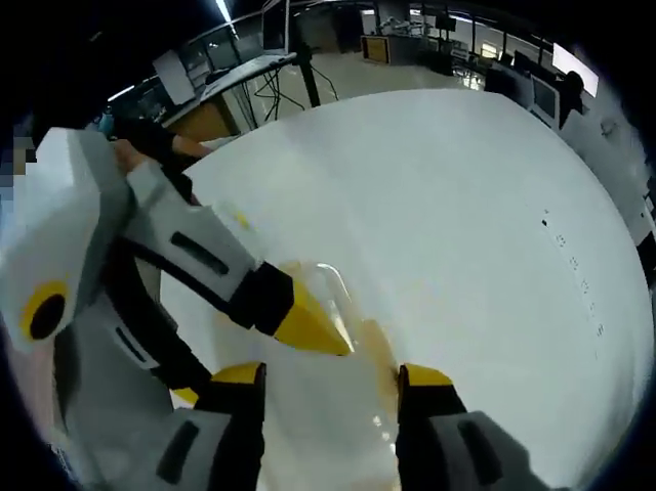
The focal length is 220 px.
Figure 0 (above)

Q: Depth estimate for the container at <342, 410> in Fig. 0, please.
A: ~16.0 cm.
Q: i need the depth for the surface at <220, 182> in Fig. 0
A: ~34.3 cm.
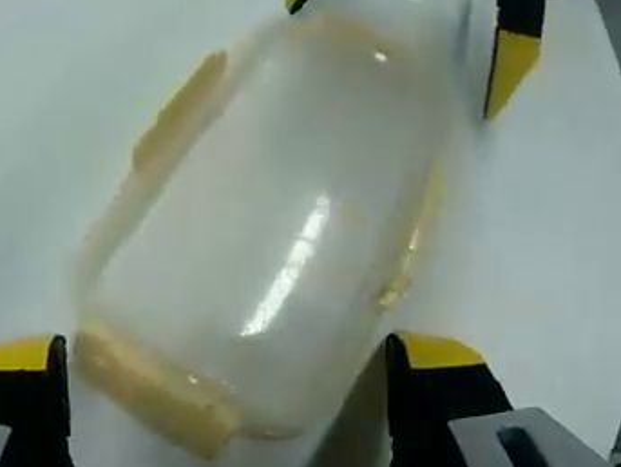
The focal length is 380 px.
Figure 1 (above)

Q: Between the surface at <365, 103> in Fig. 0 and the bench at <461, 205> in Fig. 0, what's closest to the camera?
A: The bench at <461, 205> in Fig. 0.
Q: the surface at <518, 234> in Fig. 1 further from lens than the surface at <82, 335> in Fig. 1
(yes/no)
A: Yes.
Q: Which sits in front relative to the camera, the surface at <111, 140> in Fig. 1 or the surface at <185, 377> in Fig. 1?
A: The surface at <185, 377> in Fig. 1.
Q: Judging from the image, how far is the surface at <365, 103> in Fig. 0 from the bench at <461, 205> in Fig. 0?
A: ~35.9 cm.
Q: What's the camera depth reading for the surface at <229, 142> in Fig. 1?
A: ~15.7 cm.
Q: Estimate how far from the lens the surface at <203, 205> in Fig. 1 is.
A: ~14.6 cm.
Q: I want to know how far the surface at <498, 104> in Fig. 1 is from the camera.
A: ~16.5 cm.
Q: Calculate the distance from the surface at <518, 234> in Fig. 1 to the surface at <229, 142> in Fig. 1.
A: ~14.0 cm.
